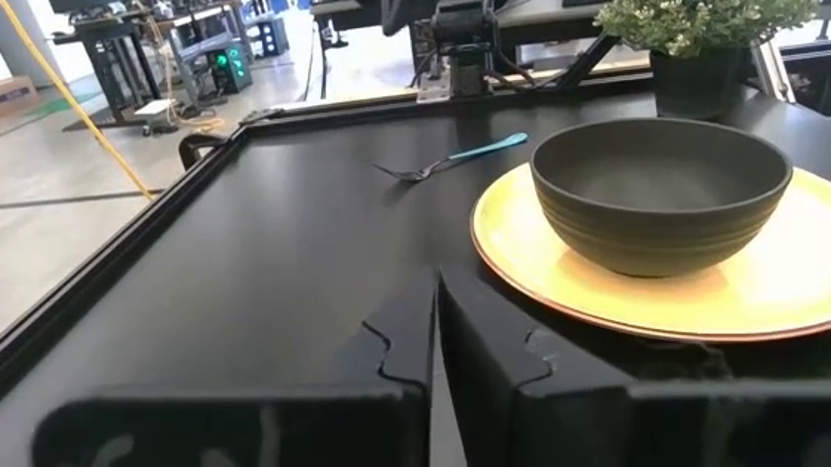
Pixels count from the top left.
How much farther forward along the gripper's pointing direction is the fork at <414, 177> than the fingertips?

16.7 inches forward.

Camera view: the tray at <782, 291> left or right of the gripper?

Hmm, right.

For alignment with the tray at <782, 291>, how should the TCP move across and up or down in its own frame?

The gripper should go 8.7 inches right and 3.5 inches down.

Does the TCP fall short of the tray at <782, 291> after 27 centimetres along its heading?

No.

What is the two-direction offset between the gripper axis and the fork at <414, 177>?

Move 0.4 inches right and 3.9 inches down.

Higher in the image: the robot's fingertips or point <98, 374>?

In the image, the robot's fingertips appear higher than point <98, 374>.

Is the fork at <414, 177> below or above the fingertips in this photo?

In the photo, the fork at <414, 177> is above the fingertips.

